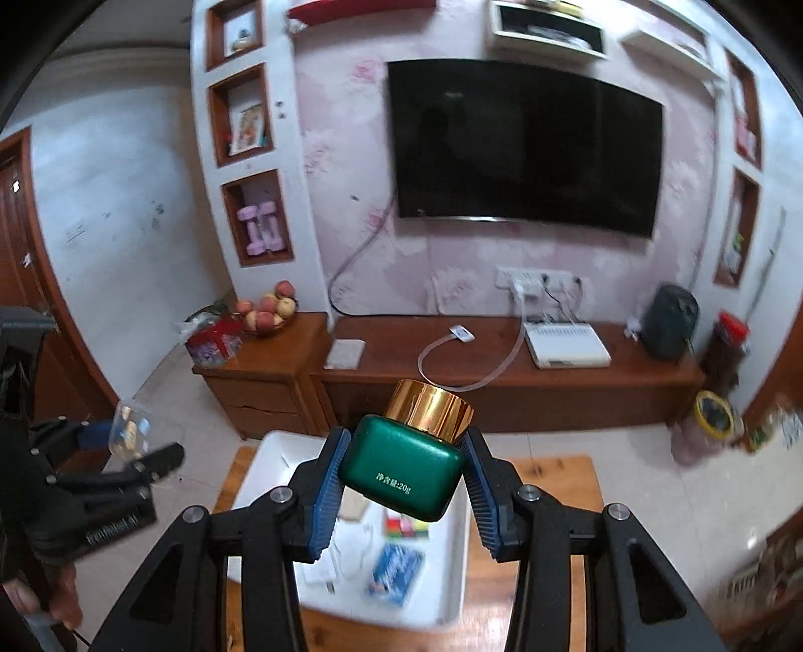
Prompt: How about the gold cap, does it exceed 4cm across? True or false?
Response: false

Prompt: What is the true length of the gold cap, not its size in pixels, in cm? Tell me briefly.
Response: Around 3.1cm, longest side.

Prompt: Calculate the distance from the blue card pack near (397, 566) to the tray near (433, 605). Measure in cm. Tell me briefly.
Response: Roughly 7.5cm in a straight line.

